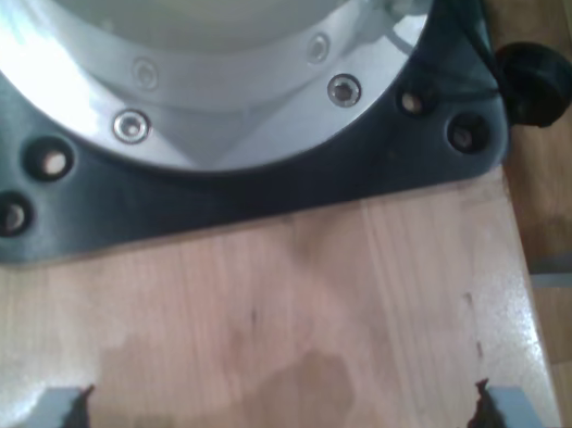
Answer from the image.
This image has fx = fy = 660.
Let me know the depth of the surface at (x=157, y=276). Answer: 17.8 cm
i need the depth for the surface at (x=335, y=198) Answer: 18.1 cm
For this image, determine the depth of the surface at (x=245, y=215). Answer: 16.8 cm
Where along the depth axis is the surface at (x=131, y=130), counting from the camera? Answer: 15.9 cm
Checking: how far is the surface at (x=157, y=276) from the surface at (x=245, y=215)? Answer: 3.0 cm
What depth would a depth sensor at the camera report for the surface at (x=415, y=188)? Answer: 18.3 cm
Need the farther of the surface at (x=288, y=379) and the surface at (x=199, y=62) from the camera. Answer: The surface at (x=288, y=379)
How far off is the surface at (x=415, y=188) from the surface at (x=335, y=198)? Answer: 2.3 cm
